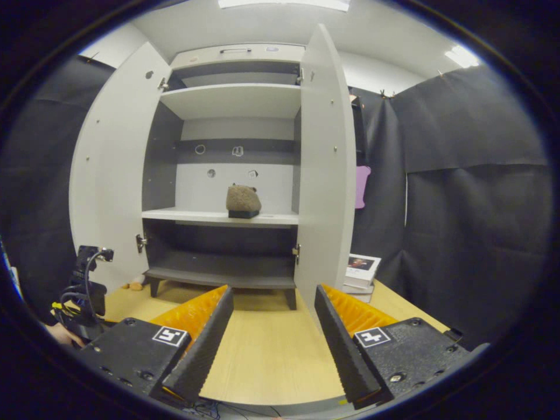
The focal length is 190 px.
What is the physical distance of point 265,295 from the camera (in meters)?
0.575

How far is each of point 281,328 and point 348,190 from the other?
0.423 meters

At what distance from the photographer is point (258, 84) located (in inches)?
17.25

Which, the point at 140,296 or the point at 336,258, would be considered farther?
the point at 140,296

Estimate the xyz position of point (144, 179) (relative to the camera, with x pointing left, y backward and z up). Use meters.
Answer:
(0.411, -0.452, 0.110)

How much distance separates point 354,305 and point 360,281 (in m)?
0.556

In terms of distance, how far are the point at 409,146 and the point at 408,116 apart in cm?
23.6

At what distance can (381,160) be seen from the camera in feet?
3.172

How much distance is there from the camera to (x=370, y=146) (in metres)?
0.977

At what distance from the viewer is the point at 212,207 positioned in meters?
0.727

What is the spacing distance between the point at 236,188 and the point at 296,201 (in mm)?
238

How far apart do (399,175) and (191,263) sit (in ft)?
3.875

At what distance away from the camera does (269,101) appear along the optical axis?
54.3cm

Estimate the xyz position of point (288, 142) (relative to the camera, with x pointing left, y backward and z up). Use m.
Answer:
(-0.036, -0.717, 0.315)

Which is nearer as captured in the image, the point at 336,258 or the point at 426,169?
the point at 336,258

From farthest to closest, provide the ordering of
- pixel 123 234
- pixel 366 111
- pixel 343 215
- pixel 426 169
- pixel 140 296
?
pixel 366 111 → pixel 426 169 → pixel 140 296 → pixel 123 234 → pixel 343 215

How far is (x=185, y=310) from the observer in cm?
9.3

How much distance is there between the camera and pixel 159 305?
0.419m

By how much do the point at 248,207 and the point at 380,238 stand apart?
903mm

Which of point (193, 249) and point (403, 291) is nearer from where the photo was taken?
point (193, 249)

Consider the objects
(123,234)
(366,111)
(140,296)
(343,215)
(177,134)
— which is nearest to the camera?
(343,215)

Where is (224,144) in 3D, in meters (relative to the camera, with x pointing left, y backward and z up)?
(0.226, -0.698, 0.307)

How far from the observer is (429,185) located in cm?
76.8
